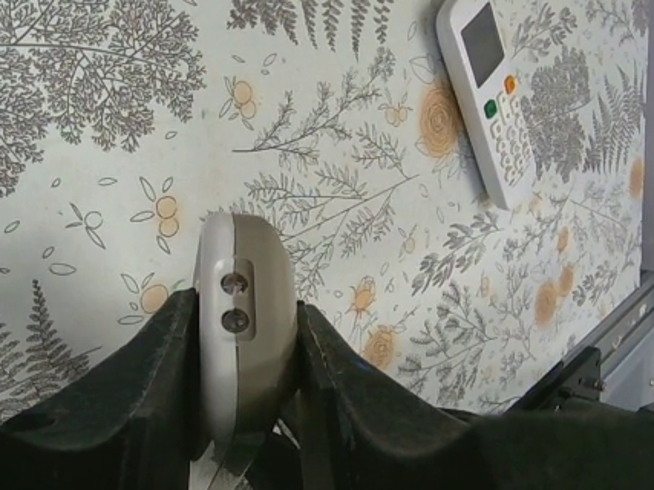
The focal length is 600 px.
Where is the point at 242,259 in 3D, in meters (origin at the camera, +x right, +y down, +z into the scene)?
(-0.017, 0.003, 0.122)

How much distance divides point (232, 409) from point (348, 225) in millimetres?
208

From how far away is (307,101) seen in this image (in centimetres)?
28.3

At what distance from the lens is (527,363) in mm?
502

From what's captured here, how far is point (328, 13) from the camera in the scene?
0.939ft

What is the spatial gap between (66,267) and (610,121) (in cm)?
51.6

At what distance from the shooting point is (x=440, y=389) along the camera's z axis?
405 mm

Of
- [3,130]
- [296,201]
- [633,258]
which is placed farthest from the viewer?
[633,258]

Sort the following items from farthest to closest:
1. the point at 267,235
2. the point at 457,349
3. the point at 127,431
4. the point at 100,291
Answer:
the point at 457,349, the point at 100,291, the point at 267,235, the point at 127,431

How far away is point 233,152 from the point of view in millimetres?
254

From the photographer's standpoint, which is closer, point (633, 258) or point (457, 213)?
point (457, 213)

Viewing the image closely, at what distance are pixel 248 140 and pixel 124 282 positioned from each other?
83 millimetres

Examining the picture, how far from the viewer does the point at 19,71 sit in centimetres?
18.4

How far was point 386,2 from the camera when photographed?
12.52 inches

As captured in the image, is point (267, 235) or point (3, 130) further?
point (3, 130)

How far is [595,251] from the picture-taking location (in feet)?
1.909

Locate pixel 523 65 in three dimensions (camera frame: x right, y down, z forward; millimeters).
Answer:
(135, -126, 435)

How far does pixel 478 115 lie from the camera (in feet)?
1.188

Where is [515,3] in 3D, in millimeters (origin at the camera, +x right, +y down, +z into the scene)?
(125, -162, 417)

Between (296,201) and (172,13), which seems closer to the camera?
(172,13)

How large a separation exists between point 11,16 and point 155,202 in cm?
8.2

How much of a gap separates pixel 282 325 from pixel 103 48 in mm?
140

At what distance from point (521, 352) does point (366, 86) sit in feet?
0.903
